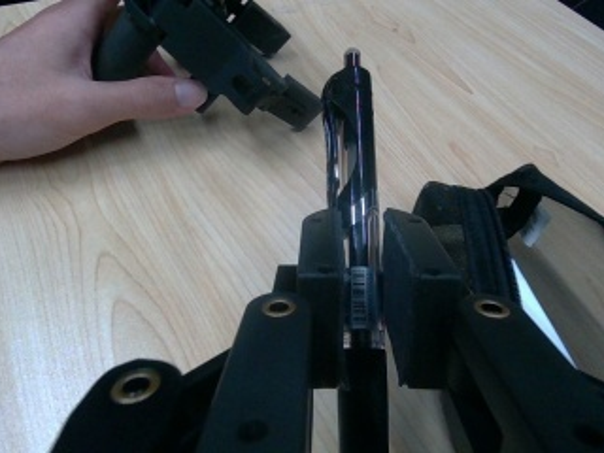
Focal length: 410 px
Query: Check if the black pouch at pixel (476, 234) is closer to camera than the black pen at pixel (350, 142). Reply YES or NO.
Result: NO
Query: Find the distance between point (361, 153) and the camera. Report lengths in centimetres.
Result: 11.9 cm
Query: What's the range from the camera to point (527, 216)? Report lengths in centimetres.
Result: 20.1 cm
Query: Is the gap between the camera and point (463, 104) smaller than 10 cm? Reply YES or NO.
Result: NO
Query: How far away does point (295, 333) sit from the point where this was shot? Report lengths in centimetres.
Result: 6.6 cm
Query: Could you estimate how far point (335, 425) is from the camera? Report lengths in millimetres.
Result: 173 mm
